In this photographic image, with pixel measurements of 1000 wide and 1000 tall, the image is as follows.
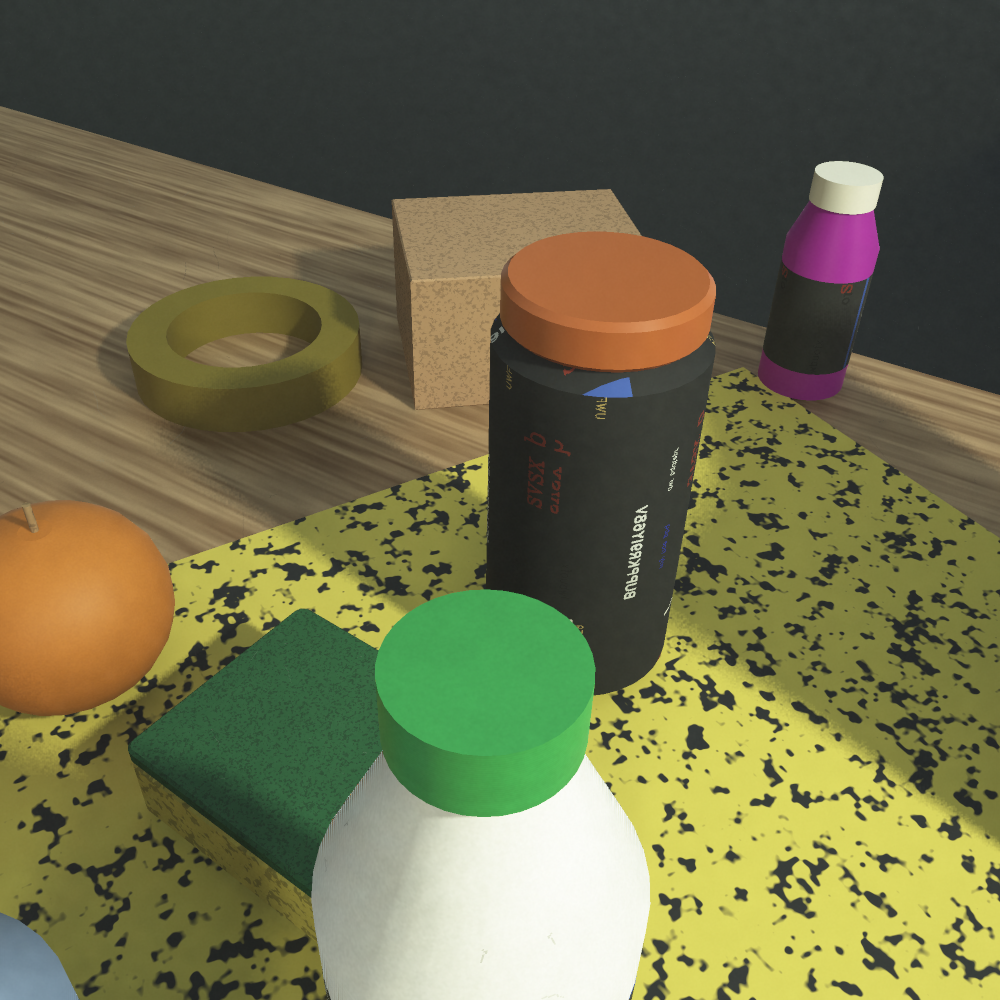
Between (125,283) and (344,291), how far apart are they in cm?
12.8

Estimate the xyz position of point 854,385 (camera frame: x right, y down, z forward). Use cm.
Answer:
(18.2, -5.9, 52.1)

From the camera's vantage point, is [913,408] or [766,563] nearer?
[766,563]

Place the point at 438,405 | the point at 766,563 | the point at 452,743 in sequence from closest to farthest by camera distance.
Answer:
the point at 452,743 < the point at 766,563 < the point at 438,405

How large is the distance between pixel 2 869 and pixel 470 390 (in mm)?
285

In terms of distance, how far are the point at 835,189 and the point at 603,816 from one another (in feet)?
1.218

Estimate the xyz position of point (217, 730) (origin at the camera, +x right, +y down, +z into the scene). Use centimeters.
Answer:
(-8.4, 6.8, 30.0)

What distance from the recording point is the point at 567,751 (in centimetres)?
13.3

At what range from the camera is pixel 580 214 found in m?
0.512

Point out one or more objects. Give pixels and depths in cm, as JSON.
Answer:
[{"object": "bottle", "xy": [822, 284], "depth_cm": 46.8}]

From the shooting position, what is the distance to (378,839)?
0.148 m

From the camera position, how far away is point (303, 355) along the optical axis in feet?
1.594

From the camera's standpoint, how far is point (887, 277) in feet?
6.475

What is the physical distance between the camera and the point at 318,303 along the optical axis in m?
0.527

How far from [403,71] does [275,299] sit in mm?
2694

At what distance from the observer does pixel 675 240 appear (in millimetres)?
2087

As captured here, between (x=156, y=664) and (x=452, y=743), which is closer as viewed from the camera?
(x=452, y=743)

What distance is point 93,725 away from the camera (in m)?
0.339
